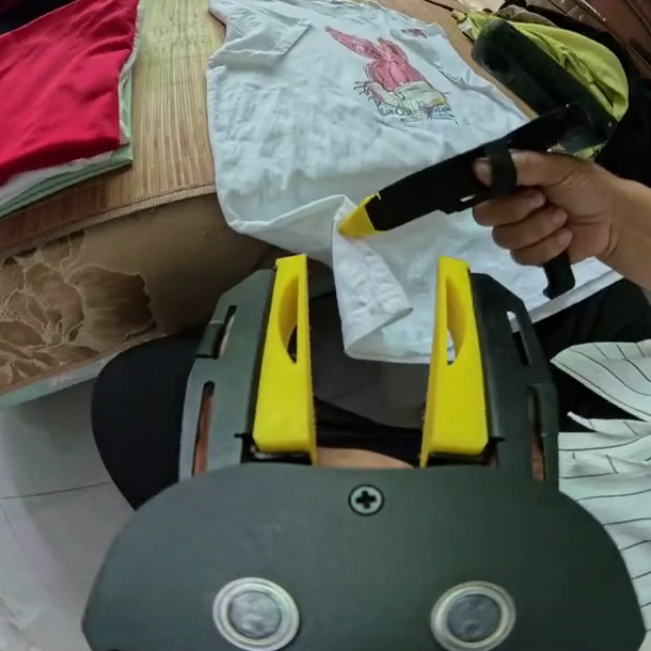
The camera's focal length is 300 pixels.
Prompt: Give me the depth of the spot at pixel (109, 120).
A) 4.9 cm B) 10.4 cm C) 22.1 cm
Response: C

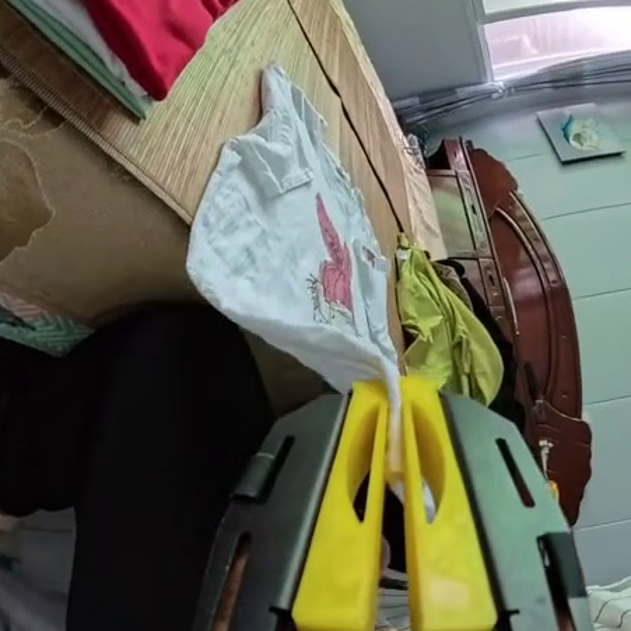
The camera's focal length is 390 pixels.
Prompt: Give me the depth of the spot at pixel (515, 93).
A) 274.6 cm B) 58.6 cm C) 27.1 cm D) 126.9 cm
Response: A

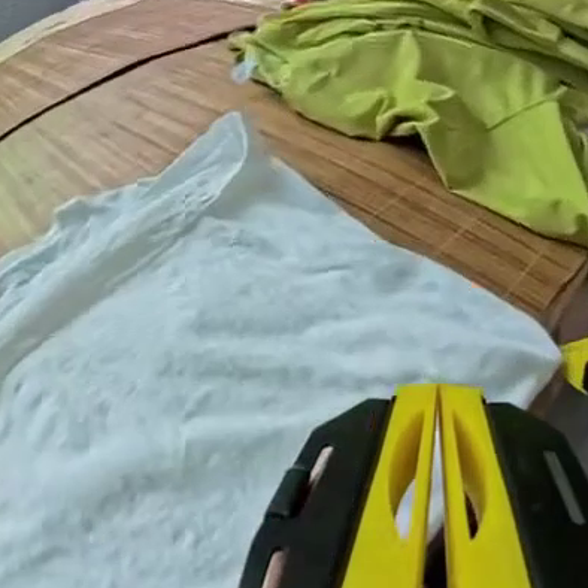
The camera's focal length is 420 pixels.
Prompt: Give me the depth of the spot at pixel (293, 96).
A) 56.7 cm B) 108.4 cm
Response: A

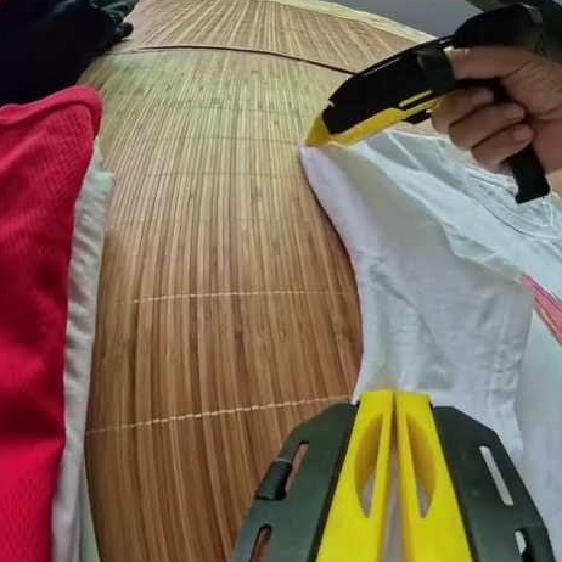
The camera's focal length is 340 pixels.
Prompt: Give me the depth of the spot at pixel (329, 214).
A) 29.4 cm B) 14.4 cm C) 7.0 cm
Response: A

